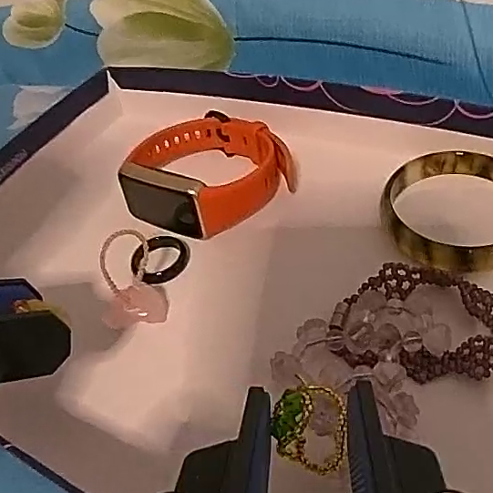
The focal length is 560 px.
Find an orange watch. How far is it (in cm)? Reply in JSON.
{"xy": [192, 209], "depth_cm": 20.1}
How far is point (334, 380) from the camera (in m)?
0.16
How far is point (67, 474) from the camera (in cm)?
15.0
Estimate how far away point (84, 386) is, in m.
0.17
